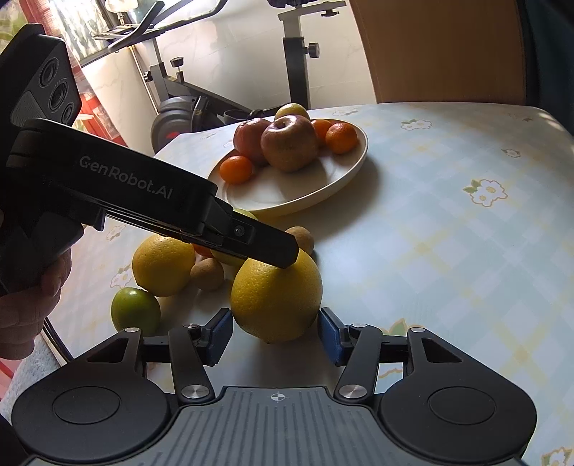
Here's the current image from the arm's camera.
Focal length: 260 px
### What's farther from the viewpoint: the point at (256,296) or the point at (385,352)? Format: JSON
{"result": "point at (256,296)"}

### Give me the range from the camera to the point at (257,318). Answer in cm. Format: JSON
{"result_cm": 12.4}

### Find the distance between the point at (300,183) and the camera. Answer in cm. Format: JSON
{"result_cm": 28.0}

### Say which is more distant from the camera: the point at (125,153) or the point at (457,72). Format: JSON
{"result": "point at (457,72)"}

### is the camera less than 8 cm away from the point at (408,281)
Format: JSON
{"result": false}

### For the log: distance between the point at (256,296) and the point at (257,318), in cm? Format: JSON
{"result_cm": 1.1}

